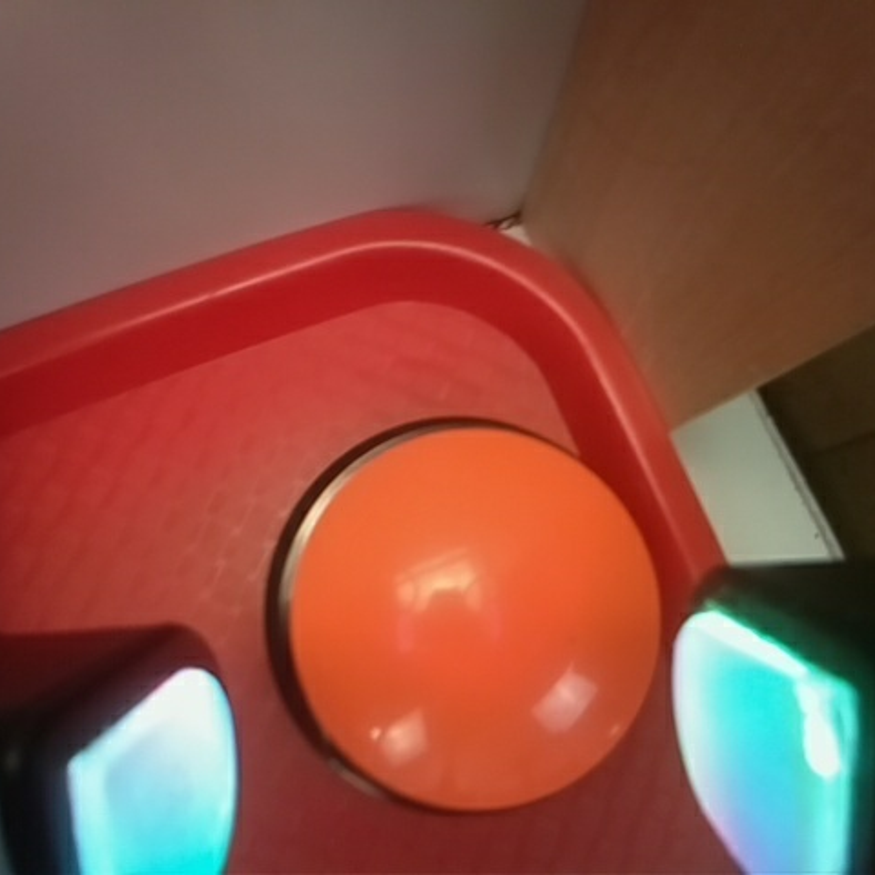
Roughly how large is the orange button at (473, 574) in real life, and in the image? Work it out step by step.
Physical span ≈ 7.2 cm
Edges: (473, 427), (473, 808)
Apparent span = 808 − 427 = 381 px
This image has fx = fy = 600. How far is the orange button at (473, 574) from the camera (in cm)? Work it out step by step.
Depth = focal length × physical span / apparent span = 600 × 7.2 / 381 = 11.3 cm
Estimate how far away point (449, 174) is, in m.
0.156
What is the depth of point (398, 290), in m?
0.164
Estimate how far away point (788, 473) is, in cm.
17.3
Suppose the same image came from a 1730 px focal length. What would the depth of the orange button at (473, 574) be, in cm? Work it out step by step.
Depth = focal length × physical span / apparent span = 1730 × 7.2 / 381 = 32.7 cm
